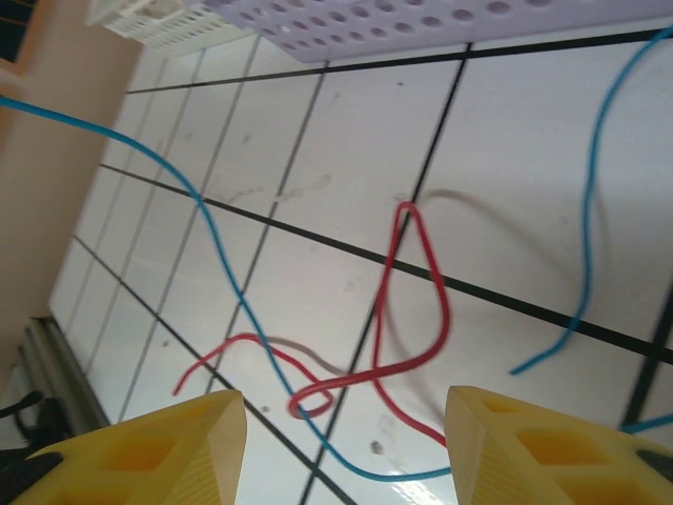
Which would the camera see as farther away: the surface at x=133, y=317 or the tiled table at x=526, y=148? Reply in plain English.
In this photo, of the surface at x=133, y=317 and the tiled table at x=526, y=148, the more distant one is the surface at x=133, y=317.
How far back from the lens is the surface at x=395, y=369, in cm? Reply in plain English.
The range from the camera to the surface at x=395, y=369 is 16.8 centimetres.
Measure the surface at x=403, y=211 to the tiled table at x=526, y=148, straight line. Answer in cm. Reply in plain English.
The distance from the surface at x=403, y=211 to the tiled table at x=526, y=148 is 5.7 centimetres.
Could you estimate how far the surface at x=145, y=358 is from the camera, in cm? Reply in plain English.
In this image, the depth of the surface at x=145, y=358 is roughly 32.5 centimetres.
Range to the surface at x=228, y=128, in cm? Reply in plain English.
The depth at the surface at x=228, y=128 is 32.3 centimetres.
What depth does the camera see the surface at x=342, y=352 at, in cm? Reply in plain English.
The surface at x=342, y=352 appears at a camera distance of 19.3 centimetres.
Tell me if the surface at x=403, y=211 is farther away than the surface at x=256, y=265. Answer yes or no.
no
